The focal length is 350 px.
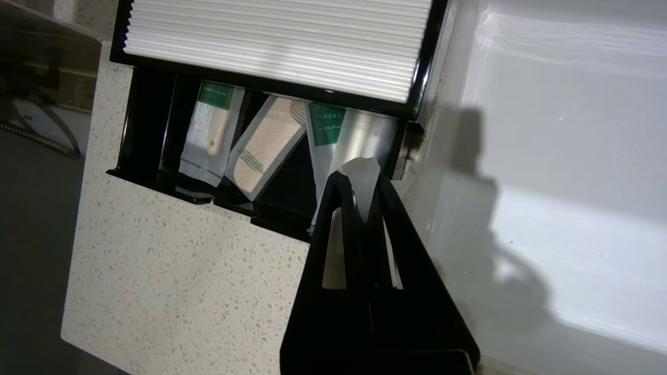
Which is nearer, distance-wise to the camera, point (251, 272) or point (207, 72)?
point (207, 72)

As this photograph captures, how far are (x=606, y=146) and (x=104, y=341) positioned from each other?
517 mm

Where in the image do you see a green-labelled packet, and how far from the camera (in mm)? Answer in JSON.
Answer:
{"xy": [210, 128], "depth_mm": 273}

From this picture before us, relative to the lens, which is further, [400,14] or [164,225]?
[164,225]

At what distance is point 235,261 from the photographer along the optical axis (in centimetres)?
30.3

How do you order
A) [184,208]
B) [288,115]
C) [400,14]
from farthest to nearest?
1. [184,208]
2. [288,115]
3. [400,14]

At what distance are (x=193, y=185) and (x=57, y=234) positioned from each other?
582 mm

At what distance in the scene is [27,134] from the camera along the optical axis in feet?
2.29

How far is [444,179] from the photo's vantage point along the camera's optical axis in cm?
35.6

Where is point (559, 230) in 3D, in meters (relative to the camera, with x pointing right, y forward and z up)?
(0.216, 0.340, -0.041)

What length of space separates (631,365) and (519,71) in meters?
0.28

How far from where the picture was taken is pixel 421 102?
184mm

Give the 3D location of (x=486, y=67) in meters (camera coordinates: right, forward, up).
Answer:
(0.147, 0.343, 0.116)

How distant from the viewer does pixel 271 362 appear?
0.30m

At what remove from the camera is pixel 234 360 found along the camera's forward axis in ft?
1.00

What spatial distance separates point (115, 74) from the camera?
33.8 cm

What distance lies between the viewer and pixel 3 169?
725mm

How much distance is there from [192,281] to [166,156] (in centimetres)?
11.2

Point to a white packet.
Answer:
(362, 172)
